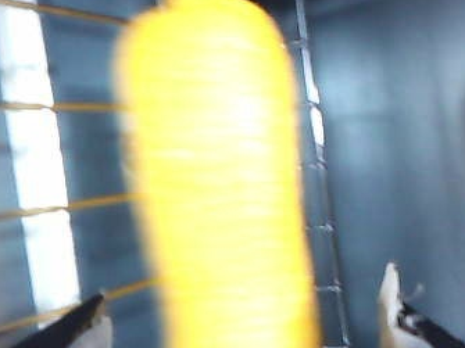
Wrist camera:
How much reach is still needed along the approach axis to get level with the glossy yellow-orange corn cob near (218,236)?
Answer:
Around 1.3 cm.
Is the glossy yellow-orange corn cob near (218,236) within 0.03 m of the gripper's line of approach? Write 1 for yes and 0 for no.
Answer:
1
